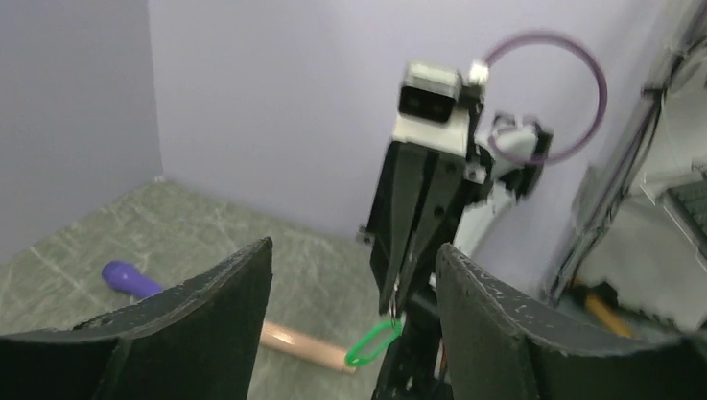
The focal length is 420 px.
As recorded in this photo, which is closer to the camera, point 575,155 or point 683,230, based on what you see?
point 683,230

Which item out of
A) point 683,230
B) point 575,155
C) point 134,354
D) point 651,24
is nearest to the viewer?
point 134,354

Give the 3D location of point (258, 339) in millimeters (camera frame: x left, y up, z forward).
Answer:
(30, -44, 133)

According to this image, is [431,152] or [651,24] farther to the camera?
[651,24]

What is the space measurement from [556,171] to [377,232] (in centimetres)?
62.2

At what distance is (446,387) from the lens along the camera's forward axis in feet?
2.168

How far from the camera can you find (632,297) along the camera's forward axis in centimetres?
99.7

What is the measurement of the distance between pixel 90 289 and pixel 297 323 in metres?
0.369

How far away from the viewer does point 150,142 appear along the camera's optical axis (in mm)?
1039

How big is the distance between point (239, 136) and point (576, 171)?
745 millimetres

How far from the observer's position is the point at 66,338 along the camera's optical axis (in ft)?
0.211

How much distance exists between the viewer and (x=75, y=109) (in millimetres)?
820

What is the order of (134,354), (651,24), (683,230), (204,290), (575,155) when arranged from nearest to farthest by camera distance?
(134,354) < (204,290) < (683,230) < (651,24) < (575,155)

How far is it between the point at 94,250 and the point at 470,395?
2.975 ft

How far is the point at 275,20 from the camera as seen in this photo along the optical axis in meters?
0.843

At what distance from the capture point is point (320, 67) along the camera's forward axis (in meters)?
0.856

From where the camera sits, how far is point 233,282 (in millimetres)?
108

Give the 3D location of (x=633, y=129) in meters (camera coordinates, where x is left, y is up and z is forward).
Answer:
(-0.491, 0.124, 0.700)

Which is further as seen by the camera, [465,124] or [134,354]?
[465,124]

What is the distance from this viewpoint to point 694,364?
3.4 cm

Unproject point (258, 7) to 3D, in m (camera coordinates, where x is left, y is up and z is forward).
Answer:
(0.191, 0.391, 0.843)

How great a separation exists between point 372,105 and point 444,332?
76.6 cm

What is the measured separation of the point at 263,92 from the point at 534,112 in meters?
0.569
